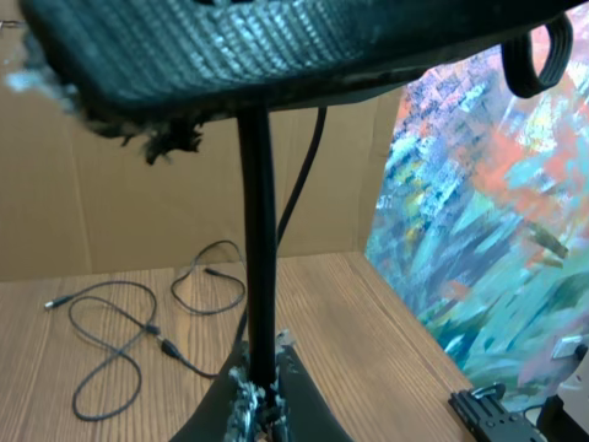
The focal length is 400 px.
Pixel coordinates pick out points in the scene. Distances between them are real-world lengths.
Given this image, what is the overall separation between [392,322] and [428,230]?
35.5 cm

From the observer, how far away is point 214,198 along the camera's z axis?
766mm

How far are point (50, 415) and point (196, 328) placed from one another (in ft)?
0.782

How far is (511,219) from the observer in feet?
3.559

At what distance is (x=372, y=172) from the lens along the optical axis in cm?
85.5

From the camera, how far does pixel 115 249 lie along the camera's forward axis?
2.466 ft

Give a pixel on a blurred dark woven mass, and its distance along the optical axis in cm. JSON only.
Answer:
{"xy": [281, 49], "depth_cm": 5.0}

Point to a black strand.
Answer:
[259,246]

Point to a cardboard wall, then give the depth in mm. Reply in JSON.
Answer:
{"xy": [97, 184], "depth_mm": 684}

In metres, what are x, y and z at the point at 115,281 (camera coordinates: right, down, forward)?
(-0.345, 0.117, 0.749)

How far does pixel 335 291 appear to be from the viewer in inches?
31.41

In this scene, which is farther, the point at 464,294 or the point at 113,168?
the point at 464,294

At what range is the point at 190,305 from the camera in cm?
71.7

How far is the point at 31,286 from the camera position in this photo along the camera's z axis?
0.708 metres

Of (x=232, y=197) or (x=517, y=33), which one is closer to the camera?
(x=517, y=33)

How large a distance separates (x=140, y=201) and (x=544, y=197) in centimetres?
100.7

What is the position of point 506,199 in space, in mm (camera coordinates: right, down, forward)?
(537, -55, 1045)

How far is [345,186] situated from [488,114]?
363mm

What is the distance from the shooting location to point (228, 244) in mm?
827

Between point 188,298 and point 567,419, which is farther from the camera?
point 188,298

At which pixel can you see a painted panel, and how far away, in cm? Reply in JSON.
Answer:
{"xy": [491, 221], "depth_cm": 106.7}
